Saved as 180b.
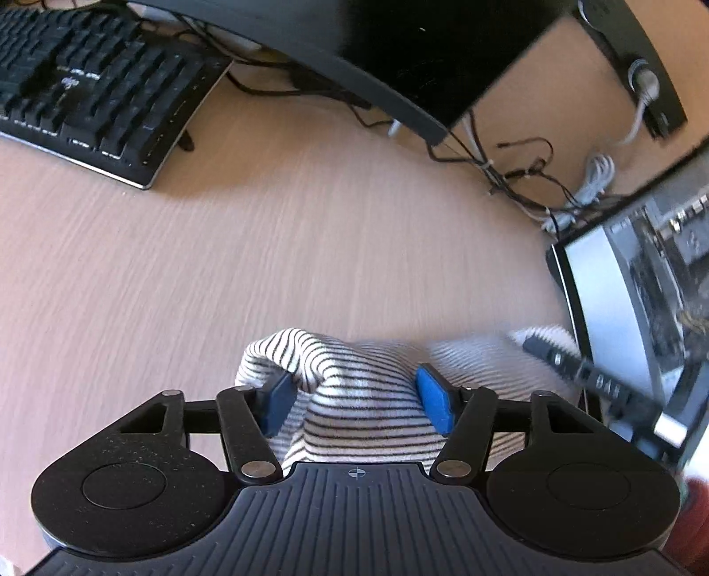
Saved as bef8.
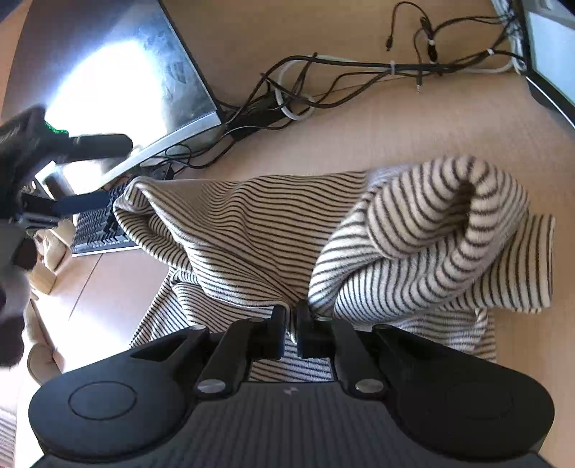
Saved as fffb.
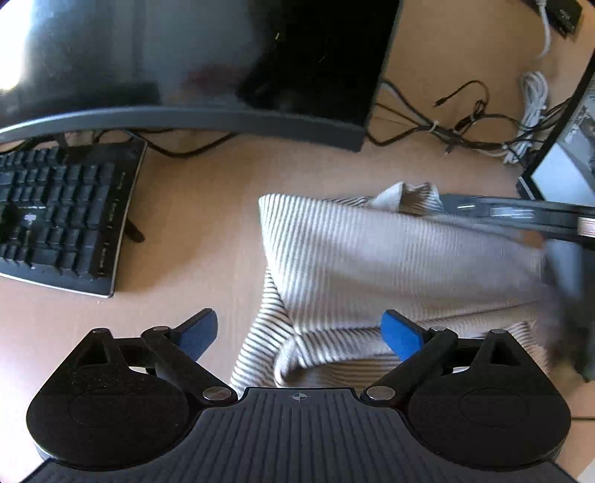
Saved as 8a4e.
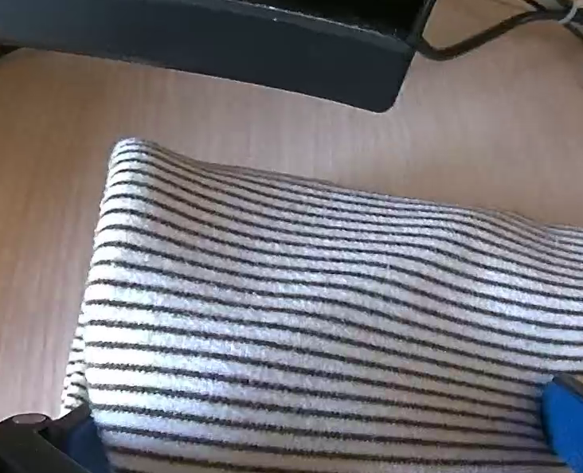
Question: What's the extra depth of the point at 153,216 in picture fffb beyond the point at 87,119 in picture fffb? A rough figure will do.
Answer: 74 mm

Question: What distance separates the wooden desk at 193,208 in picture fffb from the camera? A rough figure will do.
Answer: 231 mm

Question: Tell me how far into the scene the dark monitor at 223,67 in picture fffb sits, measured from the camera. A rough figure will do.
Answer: 131 mm

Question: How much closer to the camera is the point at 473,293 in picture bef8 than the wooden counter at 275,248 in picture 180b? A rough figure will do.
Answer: 129 mm

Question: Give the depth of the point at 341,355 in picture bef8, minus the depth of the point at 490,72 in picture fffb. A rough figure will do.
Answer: -197 mm

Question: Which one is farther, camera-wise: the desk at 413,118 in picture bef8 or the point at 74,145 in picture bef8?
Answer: the desk at 413,118 in picture bef8

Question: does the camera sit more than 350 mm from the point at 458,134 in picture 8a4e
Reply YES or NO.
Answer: NO

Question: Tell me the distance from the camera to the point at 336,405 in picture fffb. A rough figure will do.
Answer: 56 mm

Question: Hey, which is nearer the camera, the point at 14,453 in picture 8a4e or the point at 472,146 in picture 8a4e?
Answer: the point at 14,453 in picture 8a4e

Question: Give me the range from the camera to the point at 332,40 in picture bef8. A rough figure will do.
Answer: 298 mm

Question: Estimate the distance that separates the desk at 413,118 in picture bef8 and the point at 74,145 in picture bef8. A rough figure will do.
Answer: 314 mm

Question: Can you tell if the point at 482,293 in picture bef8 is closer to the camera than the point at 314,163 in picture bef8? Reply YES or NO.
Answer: YES

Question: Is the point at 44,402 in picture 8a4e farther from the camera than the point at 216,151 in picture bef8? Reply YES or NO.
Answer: NO

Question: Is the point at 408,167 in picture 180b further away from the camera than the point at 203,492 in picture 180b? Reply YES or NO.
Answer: YES

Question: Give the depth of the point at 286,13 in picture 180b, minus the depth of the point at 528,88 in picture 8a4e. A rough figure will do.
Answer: -142 mm

